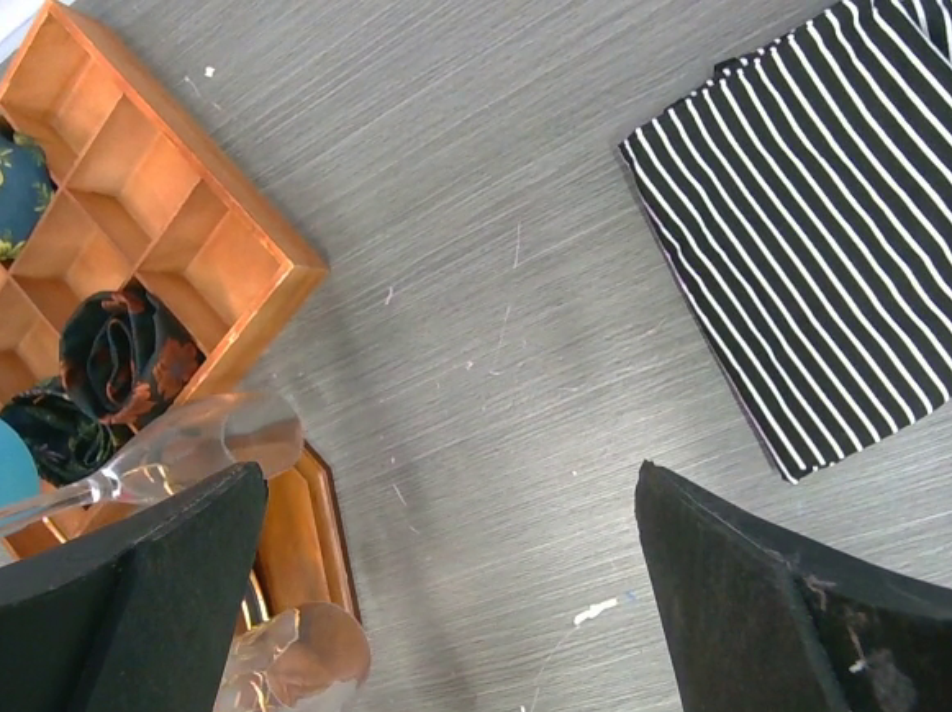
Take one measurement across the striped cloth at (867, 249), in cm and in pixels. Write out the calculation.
Actual size ≈ 20.6 cm
Opposite edges: (767, 48), (943, 401)
Size in pixels = sqrt((943 - 767)^2 + (401 - 48)^2) = 394 px
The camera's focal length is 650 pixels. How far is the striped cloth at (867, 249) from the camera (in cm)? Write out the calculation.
Depth = focal length * actual size / size in pixels = 650 * 20.6 / 394 = 34.0 cm
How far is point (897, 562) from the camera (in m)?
0.36
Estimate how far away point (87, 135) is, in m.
0.49
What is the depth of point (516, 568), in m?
0.43
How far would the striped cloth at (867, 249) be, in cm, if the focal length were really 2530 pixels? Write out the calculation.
Depth = focal length * actual size / size in pixels = 2530 * 20.6 / 394 = 132.3 cm
